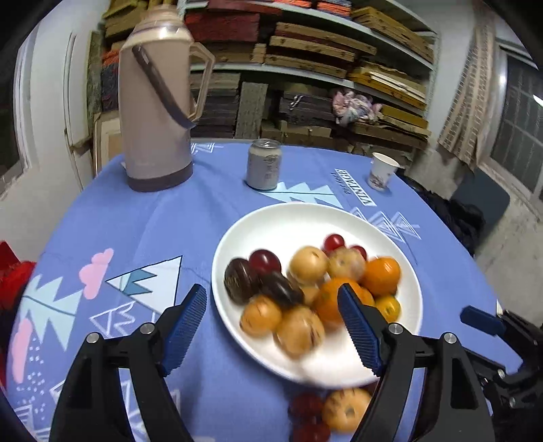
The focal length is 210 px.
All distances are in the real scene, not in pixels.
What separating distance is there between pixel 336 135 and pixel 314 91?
358 millimetres

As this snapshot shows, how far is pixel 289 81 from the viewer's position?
111.8 centimetres

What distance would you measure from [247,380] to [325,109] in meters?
1.46

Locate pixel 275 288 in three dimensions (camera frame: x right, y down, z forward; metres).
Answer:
(0.003, 0.048, 0.172)

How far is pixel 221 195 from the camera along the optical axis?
37.5cm

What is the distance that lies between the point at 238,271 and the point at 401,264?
0.739 feet

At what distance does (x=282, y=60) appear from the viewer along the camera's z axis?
3.109 feet

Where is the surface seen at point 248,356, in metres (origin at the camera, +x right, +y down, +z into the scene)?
(-0.023, 0.121, 0.176)

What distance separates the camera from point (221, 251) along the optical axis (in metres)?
0.23

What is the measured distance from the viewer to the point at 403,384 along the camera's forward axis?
0.04 meters

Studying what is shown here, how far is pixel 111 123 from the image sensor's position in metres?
0.92

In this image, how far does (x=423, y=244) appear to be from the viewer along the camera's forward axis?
0.34 meters

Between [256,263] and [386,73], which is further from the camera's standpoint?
[386,73]

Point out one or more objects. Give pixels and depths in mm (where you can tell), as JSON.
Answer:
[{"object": "red fruit", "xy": [307, 406], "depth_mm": 125}, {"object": "white plate", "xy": [272, 221], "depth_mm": 297}, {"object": "paper cup", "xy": [382, 172], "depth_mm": 460}, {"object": "tan fruit", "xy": [344, 410]}, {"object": "drink can", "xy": [264, 165], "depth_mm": 371}, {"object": "tall beige thermos", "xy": [154, 112], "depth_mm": 275}]

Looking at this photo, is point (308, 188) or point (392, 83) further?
point (392, 83)

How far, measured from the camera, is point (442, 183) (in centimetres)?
121.7

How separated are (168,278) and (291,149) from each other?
525mm
